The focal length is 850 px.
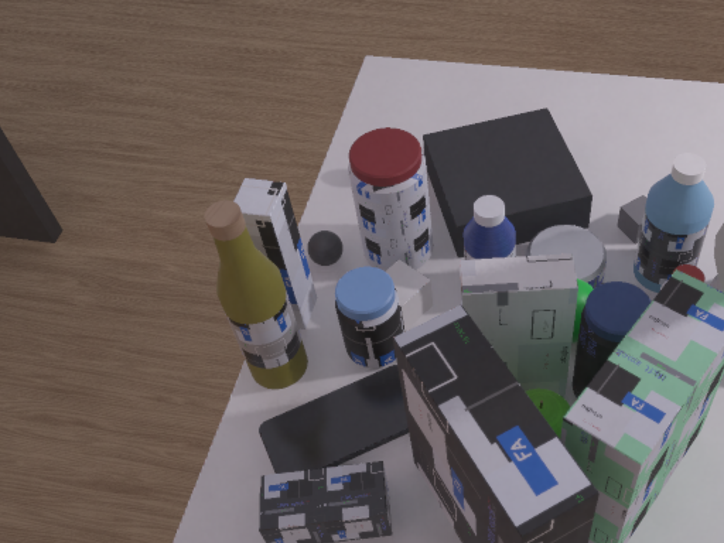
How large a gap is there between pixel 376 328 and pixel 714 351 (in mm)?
322

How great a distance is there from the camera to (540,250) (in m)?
0.898

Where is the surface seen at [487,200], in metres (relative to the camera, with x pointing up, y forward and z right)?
(0.070, 0.823, 0.122)

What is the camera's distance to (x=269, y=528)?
73.0 cm

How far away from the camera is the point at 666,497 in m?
0.746

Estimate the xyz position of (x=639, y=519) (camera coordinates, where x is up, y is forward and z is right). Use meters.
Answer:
(-0.216, 0.717, 0.241)

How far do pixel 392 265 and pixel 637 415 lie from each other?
395 millimetres

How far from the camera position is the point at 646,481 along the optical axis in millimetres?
627

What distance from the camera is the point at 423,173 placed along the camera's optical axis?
853mm

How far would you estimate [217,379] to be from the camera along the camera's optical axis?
2028mm

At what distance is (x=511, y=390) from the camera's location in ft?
1.955

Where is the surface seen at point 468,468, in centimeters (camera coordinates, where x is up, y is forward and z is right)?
(-13.8, 58.7, 7.5)

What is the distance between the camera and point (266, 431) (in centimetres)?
83.3

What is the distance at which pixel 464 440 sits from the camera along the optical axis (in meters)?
0.577
